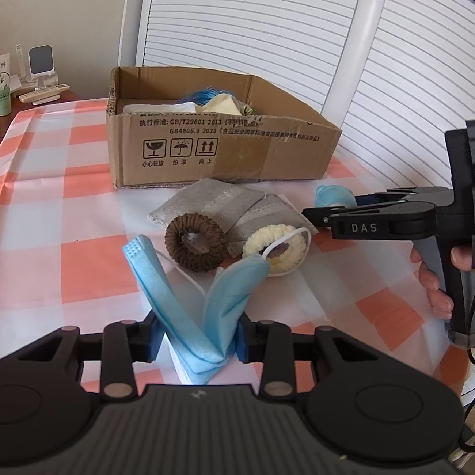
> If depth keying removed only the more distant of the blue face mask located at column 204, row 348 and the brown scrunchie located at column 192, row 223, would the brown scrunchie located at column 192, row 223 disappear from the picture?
yes
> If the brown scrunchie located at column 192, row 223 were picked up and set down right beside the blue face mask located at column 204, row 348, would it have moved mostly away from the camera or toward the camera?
toward the camera
